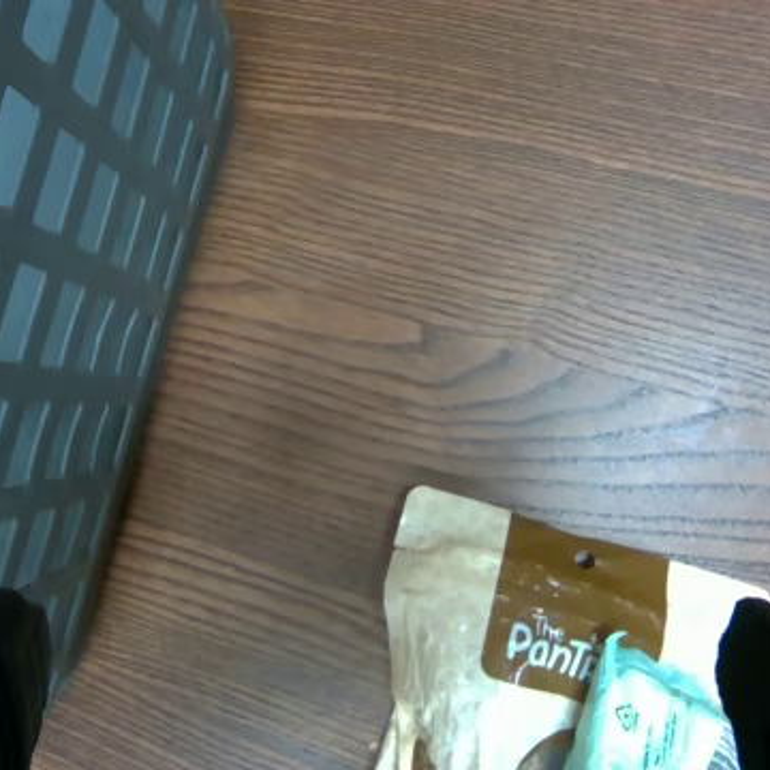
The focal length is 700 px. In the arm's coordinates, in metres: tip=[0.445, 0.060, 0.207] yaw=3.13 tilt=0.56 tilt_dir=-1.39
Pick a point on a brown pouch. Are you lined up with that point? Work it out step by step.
Brown pouch: at (522, 621)
Where the gripper would land: (426, 511)
Offset right in the image: about 0.038 m
Offset up in the image: about -0.040 m
Image right, in the arm's axes = (cos(yaw), sin(yaw)) = (cos(3.13), sin(3.13)) = (-1.000, 0.012)
Image up, in the arm's axes = (-sin(yaw), cos(yaw)) = (-0.012, -1.000)
Move = offset right * image right + offset up * image up = 0.038 * (-1.000, 0.012) + (-0.040) * (-0.012, -1.000) = (-0.038, 0.040) m
Goal = tip + move = (0.445, 0.060) + (-0.038, 0.040) = (0.407, 0.100) m
Distance to move = sqrt((-0.038)^2 + 0.040^2) = 0.055 m
Lined up (within 0.02 m)? 0.055 >= 0.02, so no
